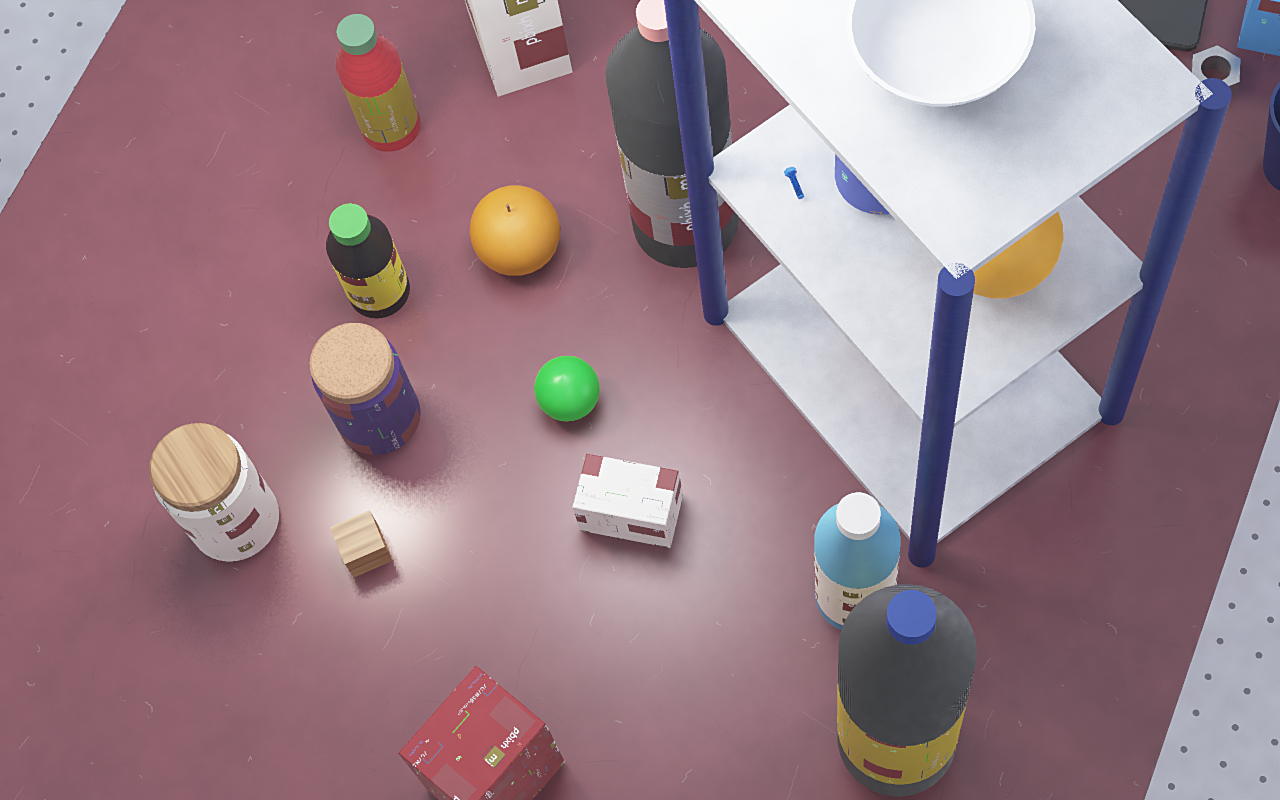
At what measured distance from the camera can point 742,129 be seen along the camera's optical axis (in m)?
1.781

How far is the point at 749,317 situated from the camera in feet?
5.591

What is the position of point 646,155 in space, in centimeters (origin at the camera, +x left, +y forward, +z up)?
(-0.5, 157.2, 18.2)

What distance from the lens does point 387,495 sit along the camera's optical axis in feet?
5.504

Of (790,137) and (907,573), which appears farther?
(907,573)

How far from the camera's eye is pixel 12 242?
1.796 metres

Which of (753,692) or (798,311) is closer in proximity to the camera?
(753,692)

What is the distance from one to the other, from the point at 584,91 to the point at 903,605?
683 mm

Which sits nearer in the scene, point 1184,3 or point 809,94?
point 809,94

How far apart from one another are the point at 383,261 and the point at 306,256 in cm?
12.7

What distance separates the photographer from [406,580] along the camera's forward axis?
1649 mm

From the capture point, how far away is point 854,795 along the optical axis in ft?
5.101

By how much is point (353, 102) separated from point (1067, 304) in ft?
2.081

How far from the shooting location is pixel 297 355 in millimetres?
1732

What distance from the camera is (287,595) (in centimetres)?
165.2

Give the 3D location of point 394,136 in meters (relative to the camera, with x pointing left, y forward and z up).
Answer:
(0.207, 1.780, 0.222)

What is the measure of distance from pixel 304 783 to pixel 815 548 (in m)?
0.430
